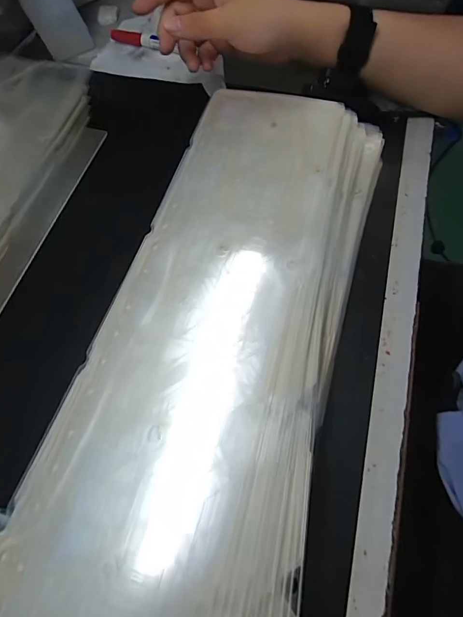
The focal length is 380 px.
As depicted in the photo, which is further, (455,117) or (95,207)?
(95,207)

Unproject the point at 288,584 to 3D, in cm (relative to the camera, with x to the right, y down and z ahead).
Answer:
(3.4, 13.9, 24.8)

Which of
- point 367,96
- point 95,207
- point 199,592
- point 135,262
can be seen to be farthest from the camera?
point 95,207

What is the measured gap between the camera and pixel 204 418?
26.2 centimetres

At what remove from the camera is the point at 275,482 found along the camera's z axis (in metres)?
0.257

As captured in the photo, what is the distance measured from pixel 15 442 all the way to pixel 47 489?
1.171 ft

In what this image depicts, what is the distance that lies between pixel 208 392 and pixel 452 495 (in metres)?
0.313

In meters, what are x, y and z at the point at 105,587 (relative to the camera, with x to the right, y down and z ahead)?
(-0.062, 0.135, 0.251)

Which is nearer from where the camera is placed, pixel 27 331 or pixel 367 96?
pixel 367 96

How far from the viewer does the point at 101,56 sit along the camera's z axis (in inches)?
16.97

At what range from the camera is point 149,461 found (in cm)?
26.5

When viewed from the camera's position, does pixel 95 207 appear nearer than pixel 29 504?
No

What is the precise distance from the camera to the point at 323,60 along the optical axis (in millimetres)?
311

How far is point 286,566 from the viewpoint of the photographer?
0.814ft

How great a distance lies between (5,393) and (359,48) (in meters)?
0.603

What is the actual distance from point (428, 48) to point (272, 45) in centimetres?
15.1

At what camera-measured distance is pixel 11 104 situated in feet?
1.178

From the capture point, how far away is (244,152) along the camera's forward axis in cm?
31.4

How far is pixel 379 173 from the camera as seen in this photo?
1.064 feet

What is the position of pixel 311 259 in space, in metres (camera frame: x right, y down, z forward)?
(0.062, -0.041, 0.281)

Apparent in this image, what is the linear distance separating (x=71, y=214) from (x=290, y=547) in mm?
505

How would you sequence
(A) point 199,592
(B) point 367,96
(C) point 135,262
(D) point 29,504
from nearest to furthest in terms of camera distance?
(A) point 199,592 < (D) point 29,504 < (C) point 135,262 < (B) point 367,96

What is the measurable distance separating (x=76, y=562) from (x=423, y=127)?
43.5 centimetres
